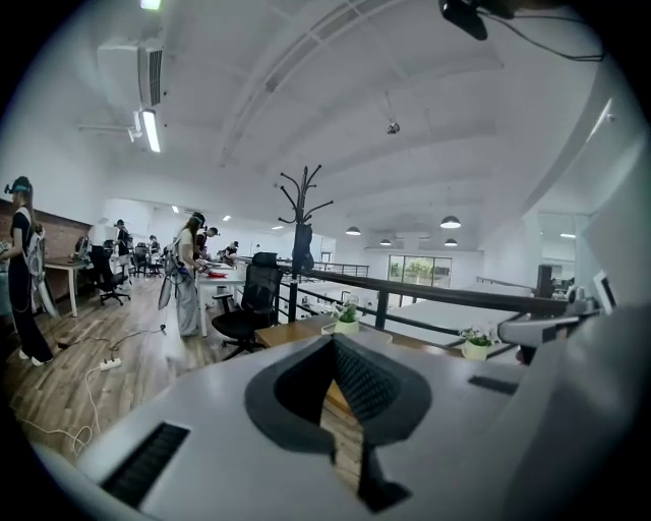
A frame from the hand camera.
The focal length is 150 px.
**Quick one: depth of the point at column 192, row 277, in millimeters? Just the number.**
1627

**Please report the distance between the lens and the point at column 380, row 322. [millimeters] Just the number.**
949

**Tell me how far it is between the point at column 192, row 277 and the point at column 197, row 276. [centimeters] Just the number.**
7.1

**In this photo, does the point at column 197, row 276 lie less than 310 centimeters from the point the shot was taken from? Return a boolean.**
true

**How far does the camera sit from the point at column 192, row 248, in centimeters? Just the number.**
160.7

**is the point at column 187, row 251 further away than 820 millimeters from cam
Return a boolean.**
true

